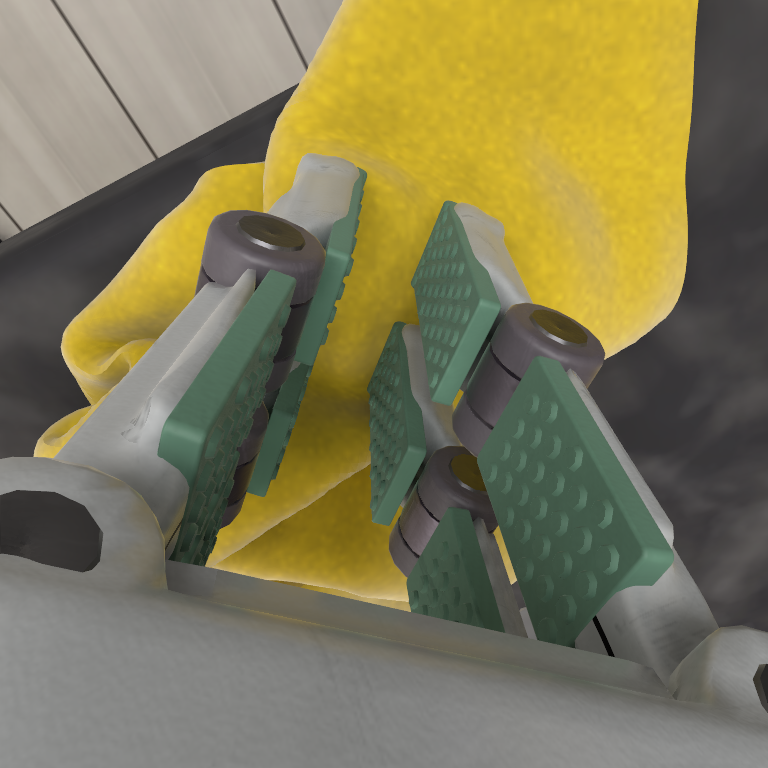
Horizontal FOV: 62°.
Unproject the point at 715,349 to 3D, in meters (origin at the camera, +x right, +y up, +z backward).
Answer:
(0.093, 0.010, -0.179)

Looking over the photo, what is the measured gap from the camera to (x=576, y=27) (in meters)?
0.125

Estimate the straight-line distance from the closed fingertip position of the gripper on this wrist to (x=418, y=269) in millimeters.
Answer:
19

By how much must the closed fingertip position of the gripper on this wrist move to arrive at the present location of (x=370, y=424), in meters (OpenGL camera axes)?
(0.001, -0.020, -0.012)

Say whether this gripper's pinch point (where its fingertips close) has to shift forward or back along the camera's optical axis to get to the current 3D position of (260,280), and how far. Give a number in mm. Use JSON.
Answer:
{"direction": "back", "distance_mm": 49}

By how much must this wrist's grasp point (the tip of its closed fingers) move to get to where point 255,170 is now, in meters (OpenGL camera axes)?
(-0.025, 0.037, -0.015)

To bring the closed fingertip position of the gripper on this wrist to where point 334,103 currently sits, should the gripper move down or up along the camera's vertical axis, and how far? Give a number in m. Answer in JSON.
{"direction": "up", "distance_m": 0.045}

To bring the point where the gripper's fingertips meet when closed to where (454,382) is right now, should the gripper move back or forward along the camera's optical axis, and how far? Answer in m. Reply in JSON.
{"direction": "back", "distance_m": 0.026}

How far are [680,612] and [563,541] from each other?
1.4 cm

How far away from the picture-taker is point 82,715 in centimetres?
2.9

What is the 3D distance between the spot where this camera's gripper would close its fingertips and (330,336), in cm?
2.1

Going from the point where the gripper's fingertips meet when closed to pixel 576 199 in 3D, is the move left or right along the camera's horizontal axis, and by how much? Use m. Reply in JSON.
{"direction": "right", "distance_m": 0.046}

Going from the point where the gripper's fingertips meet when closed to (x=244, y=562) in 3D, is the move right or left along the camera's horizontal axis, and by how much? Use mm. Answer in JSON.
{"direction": "left", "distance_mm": 31}

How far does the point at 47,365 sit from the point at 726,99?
0.186 meters

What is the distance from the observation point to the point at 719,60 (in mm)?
137

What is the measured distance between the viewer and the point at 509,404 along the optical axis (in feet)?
0.294

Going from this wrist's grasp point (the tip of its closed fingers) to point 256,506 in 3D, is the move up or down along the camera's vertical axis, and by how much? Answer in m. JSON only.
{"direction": "down", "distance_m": 0.038}

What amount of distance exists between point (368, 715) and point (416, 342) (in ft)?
0.357

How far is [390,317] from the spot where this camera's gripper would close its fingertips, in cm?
2.0

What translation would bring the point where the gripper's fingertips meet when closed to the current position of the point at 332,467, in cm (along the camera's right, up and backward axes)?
(-0.8, -3.0, -1.4)
